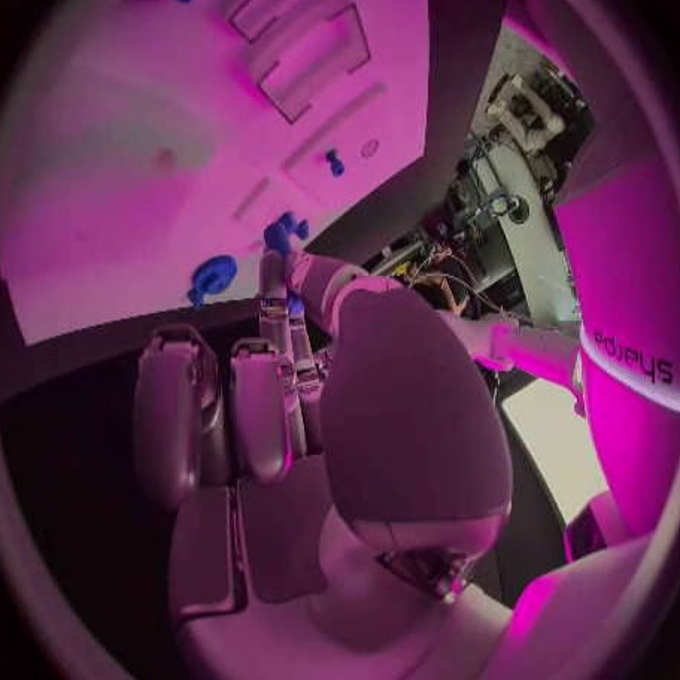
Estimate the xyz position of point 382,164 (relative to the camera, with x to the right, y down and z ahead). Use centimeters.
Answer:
(5.7, -18.9, 22.8)

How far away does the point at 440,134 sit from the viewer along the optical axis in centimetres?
21.8

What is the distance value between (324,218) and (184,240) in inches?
7.82

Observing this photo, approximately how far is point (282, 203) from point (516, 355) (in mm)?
555

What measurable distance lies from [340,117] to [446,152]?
0.262 metres

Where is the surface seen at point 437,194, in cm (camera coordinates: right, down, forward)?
(25.9, -30.7, 44.3)

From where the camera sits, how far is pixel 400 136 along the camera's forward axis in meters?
0.189

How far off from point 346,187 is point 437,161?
20.4cm

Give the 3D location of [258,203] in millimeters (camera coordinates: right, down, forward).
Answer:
(-84, -112, 179)

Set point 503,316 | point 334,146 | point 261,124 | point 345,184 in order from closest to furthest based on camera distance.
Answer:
1. point 261,124
2. point 334,146
3. point 345,184
4. point 503,316

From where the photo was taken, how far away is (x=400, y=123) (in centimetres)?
16.8

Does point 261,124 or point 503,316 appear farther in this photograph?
point 503,316

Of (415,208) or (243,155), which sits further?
(415,208)

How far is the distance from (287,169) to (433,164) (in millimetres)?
287

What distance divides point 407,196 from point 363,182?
0.574 ft

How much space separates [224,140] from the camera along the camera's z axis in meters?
0.100

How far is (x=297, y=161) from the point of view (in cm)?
15.7

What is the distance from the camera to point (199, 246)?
17.6 cm

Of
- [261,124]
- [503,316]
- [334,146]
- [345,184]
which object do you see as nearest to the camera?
[261,124]

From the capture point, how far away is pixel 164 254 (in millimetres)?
146

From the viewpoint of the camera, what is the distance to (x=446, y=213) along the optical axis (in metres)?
0.541

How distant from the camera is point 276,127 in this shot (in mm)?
117
